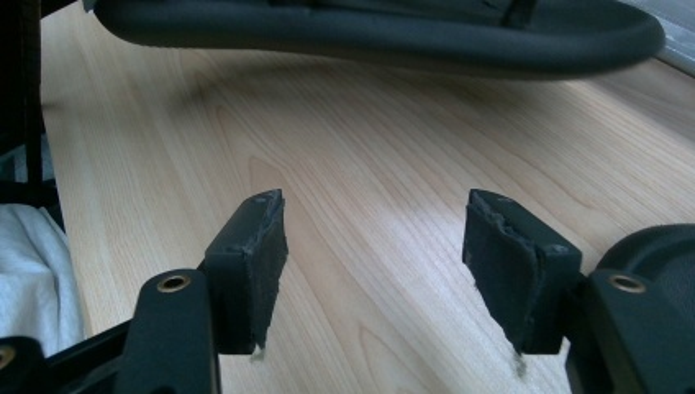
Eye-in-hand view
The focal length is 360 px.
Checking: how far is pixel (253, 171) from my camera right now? 228 mm from the camera.
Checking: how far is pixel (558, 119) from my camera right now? 207 mm from the camera.
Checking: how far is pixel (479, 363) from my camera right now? 155 mm from the camera.
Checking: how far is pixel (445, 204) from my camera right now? 194 mm from the camera.
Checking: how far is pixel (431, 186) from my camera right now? 200 mm from the camera.
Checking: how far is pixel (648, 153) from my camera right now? 187 mm from the camera.
